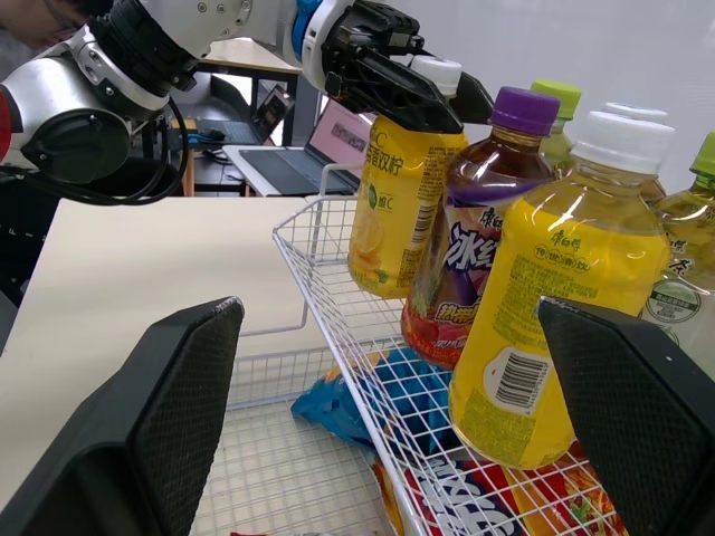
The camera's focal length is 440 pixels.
If this photo were flipped horizontally, which side of the purple cap seen at (x=522, y=111) would the laptop appear on, right or left?
right
Which way, leftward or rightward in the camera's view, must the white cap seen at (x=619, y=142) be slid to knock into the laptop?
leftward
Towing the laptop and the white cap seen at (x=619, y=142) away from the lens together, is the laptop the trailing one?
no
Turning the image 90 degrees clockwise, in which half would the purple cap seen at (x=522, y=111) land, top or bottom?
bottom
